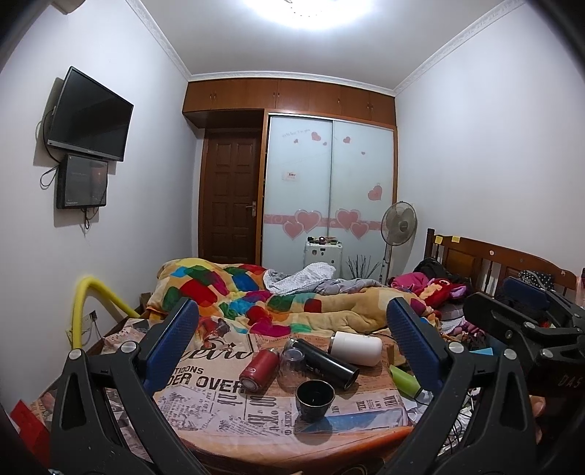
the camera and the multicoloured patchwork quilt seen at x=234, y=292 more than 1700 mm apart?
No.

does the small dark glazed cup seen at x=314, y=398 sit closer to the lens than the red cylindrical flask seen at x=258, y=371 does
Yes.

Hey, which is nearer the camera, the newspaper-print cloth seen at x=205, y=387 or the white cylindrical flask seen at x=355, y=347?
Pretty sure it's the newspaper-print cloth.

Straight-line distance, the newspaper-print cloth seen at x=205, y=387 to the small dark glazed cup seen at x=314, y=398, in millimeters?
About 261 mm, straight-line.

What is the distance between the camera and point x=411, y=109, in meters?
The camera is 1.912 m from point x=411, y=109.

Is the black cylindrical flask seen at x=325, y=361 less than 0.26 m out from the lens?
No.

